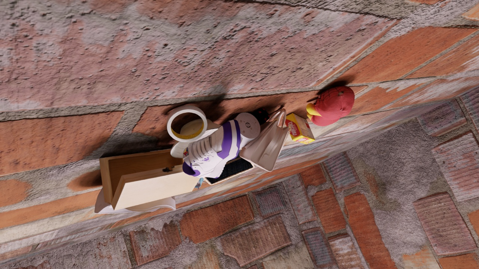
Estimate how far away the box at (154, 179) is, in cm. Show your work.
Opposite edges: (100, 192), (198, 179)
Real size ≈ 27.9 cm
Apparent size = √((198 − 100)² + (192 − 179)²) = 99 px
Focal length ≈ 340 px
Distance from the camera = focal length × real size / apparent size = 340 × 27.9 / 99 = 95.8 cm
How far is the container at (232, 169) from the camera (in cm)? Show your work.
Opposite edges: (206, 182), (248, 161)
Real size ≈ 17.1 cm
Apparent size = √((248 − 206)² + (182 − 161)²) = 47 px
Distance from the camera = focal length × real size / apparent size = 340 × 17.1 / 47 = 123.7 cm
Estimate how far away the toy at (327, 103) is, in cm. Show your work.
Opposite edges: (308, 118), (353, 91)
Real size ≈ 16.8 cm
Apparent size = √((353 − 308)² + (118 − 91)²) = 52 px
Distance from the camera = focal length × real size / apparent size = 340 × 16.8 / 52 = 109.8 cm
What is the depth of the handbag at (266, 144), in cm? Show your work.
Opposite edges: (285, 110), (251, 164)
Real size ≈ 19.7 cm
Apparent size = √((285 − 251)² + (164 − 110)²) = 64 px
Distance from the camera = focal length × real size / apparent size = 340 × 19.7 / 64 = 104.7 cm
